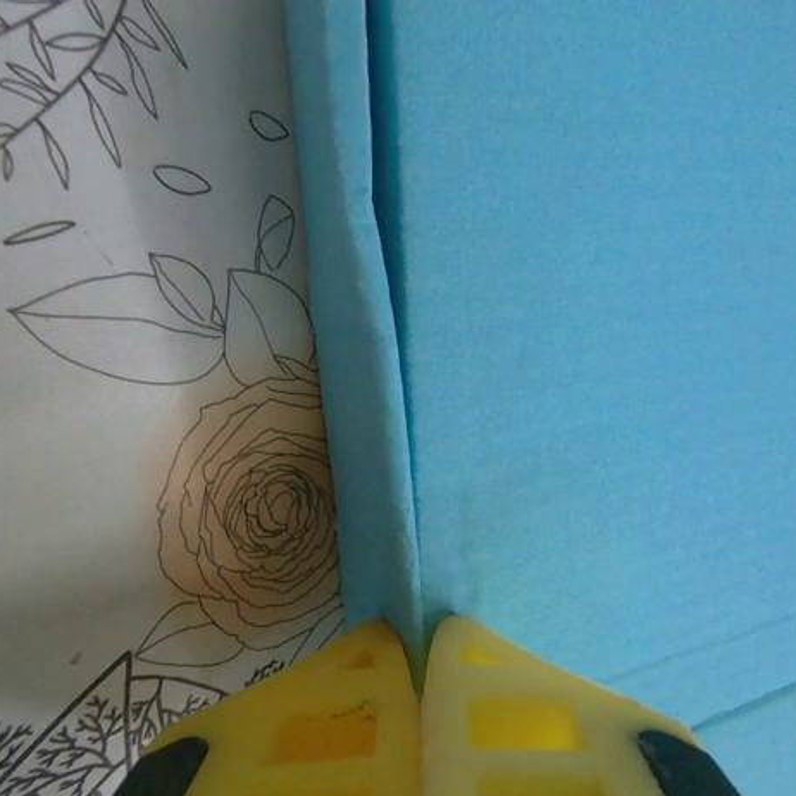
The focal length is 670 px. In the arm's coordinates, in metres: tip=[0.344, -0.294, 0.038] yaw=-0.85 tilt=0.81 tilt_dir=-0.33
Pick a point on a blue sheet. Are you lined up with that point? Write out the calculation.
Blue sheet: pixel (662, 231)
Going straight down, the gripper lands at: (335, 619)
Offset right in the picture: about 0.054 m
Offset up in the picture: about 0.064 m
Picture right, in the arm's axes = (cos(yaw), sin(yaw)) = (cos(-0.85), sin(-0.85)) = (0.660, -0.751)
Picture up, in the arm's axes = (-sin(yaw), cos(yaw)) = (0.751, 0.660)
Move = offset right * picture right + offset up * picture up = 0.054 * (0.660, -0.751) + 0.064 * (0.751, 0.660) = (0.084, 0.002) m
Goal = tip + move = (0.344, -0.294) + (0.084, 0.002) = (0.428, -0.292) m
Distance to move = sqrt(0.084^2 + 0.002^2) = 0.084 m
Lined up (within 0.02 m)? 0.084 >= 0.02, so no
